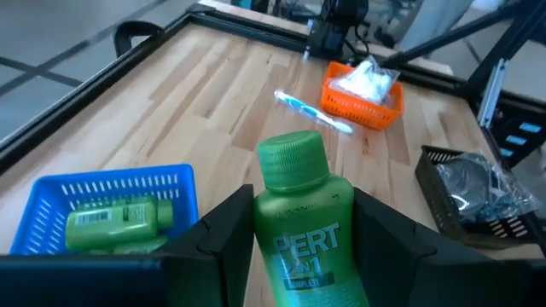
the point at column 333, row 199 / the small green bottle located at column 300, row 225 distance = 0.5 inches
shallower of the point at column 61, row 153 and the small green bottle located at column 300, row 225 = the small green bottle located at column 300, row 225
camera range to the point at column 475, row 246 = 14.0 inches
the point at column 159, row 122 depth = 17.7 inches
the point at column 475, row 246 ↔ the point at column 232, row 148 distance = 14.3 inches
